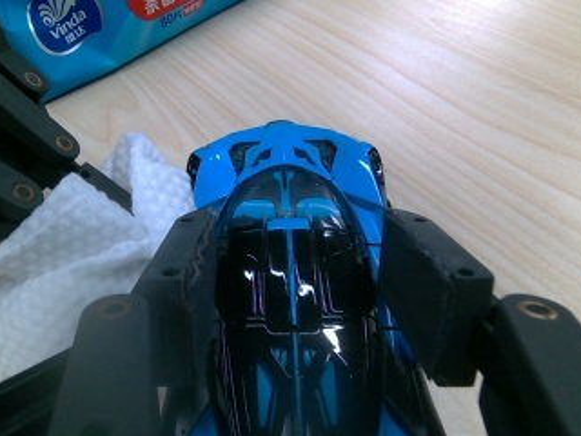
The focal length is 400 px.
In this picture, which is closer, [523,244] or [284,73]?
[523,244]

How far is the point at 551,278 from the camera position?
137mm

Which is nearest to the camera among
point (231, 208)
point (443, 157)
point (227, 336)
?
point (227, 336)

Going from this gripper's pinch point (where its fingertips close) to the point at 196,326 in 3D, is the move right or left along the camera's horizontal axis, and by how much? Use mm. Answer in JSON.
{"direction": "left", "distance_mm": 18}

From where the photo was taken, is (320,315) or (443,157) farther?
(443,157)

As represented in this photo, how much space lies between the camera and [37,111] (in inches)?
4.27

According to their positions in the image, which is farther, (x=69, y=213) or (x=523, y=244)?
(x=523, y=244)

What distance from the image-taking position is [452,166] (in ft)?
0.54

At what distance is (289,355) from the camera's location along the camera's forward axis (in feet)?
0.29

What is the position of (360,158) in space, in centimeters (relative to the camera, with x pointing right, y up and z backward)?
(2.3, 2.0, -13.6)

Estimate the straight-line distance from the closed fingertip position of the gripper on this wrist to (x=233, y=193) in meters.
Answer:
0.02

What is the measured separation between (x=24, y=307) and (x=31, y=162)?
44mm

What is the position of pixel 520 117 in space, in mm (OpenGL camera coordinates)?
(100, 44, -179)

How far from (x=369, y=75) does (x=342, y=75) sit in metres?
0.01

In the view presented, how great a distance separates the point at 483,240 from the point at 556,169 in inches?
1.91

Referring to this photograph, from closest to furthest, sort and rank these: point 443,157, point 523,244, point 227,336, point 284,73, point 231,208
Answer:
point 227,336 < point 231,208 < point 523,244 < point 443,157 < point 284,73

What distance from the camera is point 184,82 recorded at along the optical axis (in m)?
0.20

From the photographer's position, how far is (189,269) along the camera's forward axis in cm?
6.8

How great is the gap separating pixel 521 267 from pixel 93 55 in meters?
0.21

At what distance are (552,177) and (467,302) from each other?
121 mm

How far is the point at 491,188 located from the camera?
6.22 inches

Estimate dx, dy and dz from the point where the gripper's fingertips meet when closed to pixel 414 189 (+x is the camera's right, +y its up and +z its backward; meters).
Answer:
(0.047, 0.019, -0.045)

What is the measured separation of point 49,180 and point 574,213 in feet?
0.59

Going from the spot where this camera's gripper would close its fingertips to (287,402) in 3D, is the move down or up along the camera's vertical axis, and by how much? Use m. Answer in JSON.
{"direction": "down", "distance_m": 0.031}

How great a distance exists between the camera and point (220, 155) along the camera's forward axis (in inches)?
5.37

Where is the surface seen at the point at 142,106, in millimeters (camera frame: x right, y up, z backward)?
(-72, 54, -187)

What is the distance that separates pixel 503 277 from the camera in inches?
5.39
